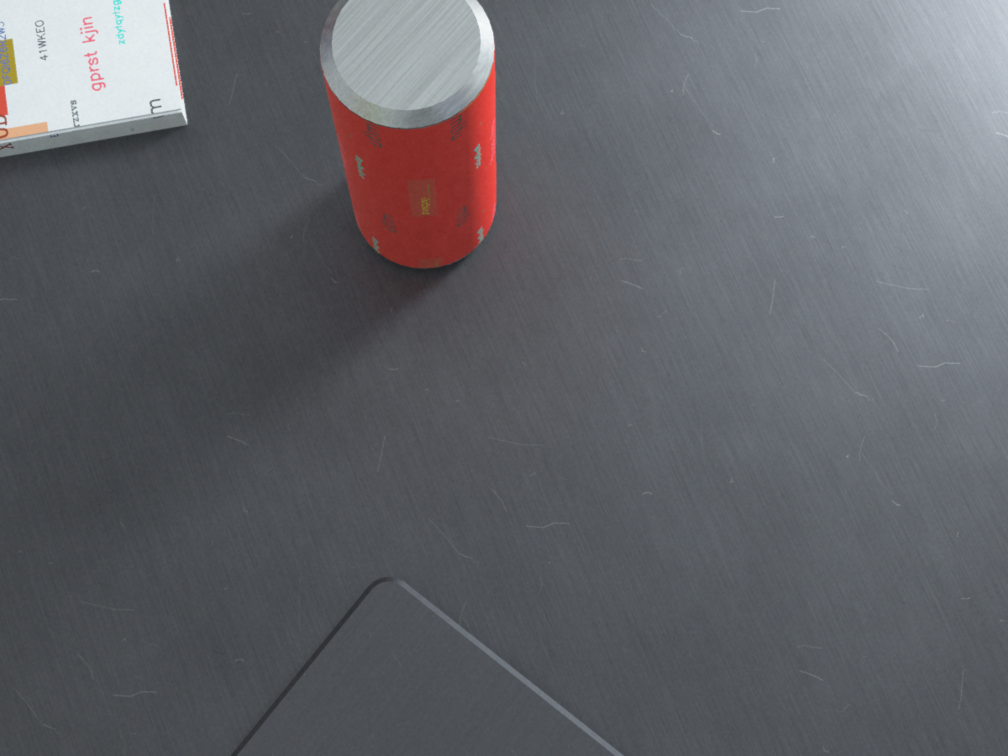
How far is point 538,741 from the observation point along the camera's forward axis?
588 mm

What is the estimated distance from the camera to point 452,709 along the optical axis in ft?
1.938

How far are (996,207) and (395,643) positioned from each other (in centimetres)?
27.7

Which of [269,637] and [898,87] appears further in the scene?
[898,87]

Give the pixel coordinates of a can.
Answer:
[415, 123]

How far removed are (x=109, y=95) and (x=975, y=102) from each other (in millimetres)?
328

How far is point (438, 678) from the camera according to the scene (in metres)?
0.593

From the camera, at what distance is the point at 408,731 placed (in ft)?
1.931

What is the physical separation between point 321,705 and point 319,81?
9.34 inches

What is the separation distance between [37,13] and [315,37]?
0.105 meters

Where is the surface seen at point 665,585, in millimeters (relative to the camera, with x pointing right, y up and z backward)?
(57, -73, -614)

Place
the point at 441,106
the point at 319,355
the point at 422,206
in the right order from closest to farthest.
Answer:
the point at 441,106
the point at 422,206
the point at 319,355

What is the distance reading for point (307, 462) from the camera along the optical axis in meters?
0.626

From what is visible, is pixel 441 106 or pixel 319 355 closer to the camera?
pixel 441 106

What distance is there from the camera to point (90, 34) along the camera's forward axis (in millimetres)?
659

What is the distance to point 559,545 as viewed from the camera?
0.618 meters

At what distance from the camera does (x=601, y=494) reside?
0.623 m

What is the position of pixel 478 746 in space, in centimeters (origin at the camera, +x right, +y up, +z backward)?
(-0.9, -12.4, -58.7)
